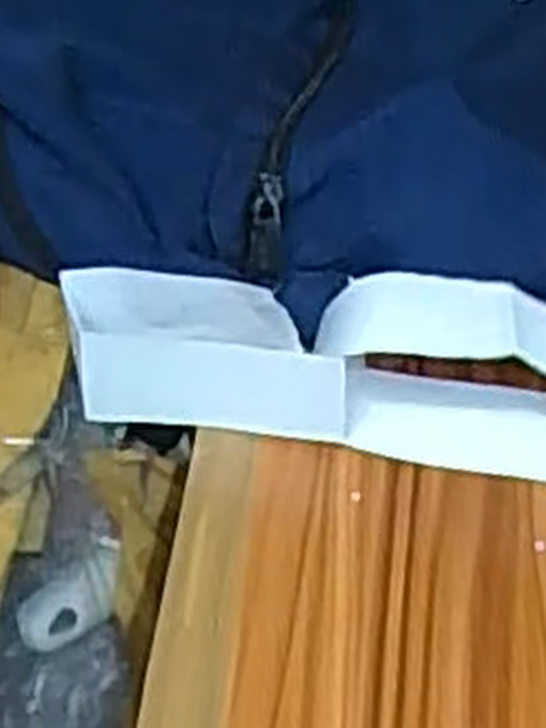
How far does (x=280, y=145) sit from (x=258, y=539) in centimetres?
16.6

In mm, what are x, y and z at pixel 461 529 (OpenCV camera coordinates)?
(72, 62, 528)

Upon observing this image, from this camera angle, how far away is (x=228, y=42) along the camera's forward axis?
0.709m

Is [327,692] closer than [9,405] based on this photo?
Yes

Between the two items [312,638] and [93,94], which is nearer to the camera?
[312,638]

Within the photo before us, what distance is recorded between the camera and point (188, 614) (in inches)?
19.44

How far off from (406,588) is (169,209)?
0.650 feet

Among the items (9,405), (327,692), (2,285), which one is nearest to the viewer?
(327,692)

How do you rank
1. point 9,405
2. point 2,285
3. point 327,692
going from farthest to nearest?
point 2,285 → point 9,405 → point 327,692

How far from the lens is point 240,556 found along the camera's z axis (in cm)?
51.4

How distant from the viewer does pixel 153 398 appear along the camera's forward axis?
0.551 meters

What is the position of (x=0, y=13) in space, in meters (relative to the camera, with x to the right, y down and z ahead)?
(-0.132, -0.170, 0.641)

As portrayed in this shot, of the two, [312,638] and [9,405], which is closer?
[312,638]

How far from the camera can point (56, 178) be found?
0.599m

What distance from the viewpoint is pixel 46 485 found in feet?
1.754

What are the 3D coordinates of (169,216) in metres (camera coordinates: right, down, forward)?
(-0.046, -0.065, 0.595)

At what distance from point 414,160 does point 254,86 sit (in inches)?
4.32

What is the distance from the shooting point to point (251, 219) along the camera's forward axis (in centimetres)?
57.1

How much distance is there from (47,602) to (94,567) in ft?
0.081

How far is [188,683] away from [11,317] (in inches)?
7.89

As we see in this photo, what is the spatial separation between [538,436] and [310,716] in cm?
16.8

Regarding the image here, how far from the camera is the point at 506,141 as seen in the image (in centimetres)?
58.2

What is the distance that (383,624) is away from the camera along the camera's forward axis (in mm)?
492
